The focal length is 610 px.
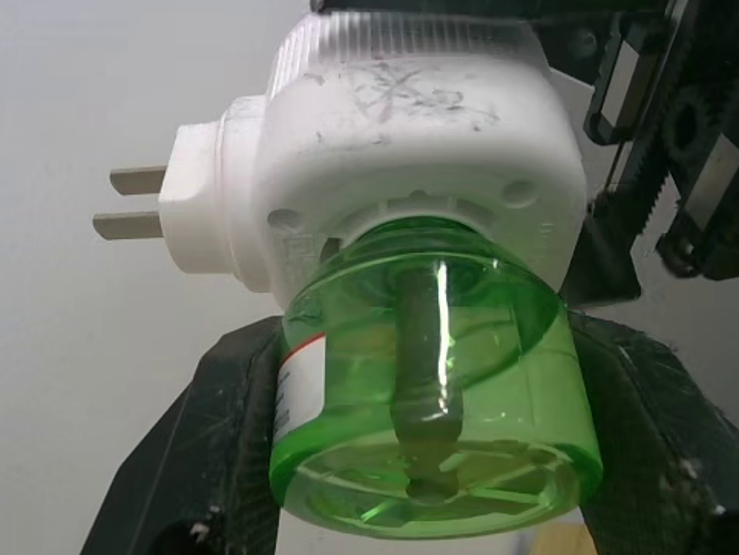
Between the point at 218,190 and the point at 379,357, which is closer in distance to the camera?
the point at 379,357

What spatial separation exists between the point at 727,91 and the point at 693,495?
78 millimetres

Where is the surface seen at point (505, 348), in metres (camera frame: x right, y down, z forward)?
(0.015, 0.008, 0.069)

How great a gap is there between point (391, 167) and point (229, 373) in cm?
3.5

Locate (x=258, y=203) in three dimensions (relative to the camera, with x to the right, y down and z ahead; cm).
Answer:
(-1.6, -1.1, 8.7)

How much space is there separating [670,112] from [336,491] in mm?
95

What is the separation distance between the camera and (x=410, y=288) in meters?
0.07

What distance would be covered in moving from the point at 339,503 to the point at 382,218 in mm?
38

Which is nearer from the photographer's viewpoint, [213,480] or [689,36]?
[213,480]

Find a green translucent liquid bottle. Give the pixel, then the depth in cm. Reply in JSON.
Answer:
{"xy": [433, 390], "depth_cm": 6.5}

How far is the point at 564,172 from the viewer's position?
8.1 centimetres

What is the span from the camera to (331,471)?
6.9 centimetres

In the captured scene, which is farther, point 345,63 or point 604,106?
point 604,106

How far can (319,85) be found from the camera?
0.265 ft

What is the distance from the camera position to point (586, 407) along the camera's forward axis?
7.0cm

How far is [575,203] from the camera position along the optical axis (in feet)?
0.27

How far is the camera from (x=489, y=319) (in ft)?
0.23

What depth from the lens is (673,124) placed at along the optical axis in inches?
4.60
